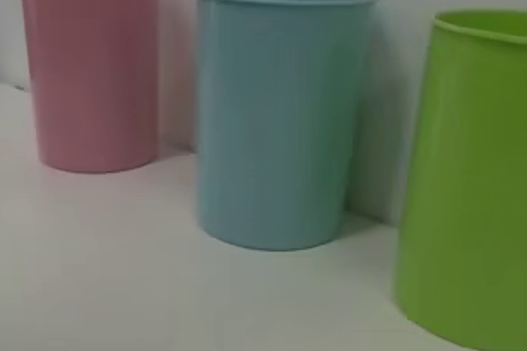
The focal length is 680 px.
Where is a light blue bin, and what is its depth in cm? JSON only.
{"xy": [279, 91], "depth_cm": 56.5}
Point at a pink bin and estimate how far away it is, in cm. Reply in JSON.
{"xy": [91, 50], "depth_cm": 73.3}
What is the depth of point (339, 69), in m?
0.567
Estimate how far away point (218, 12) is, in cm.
55.7
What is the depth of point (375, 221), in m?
0.705
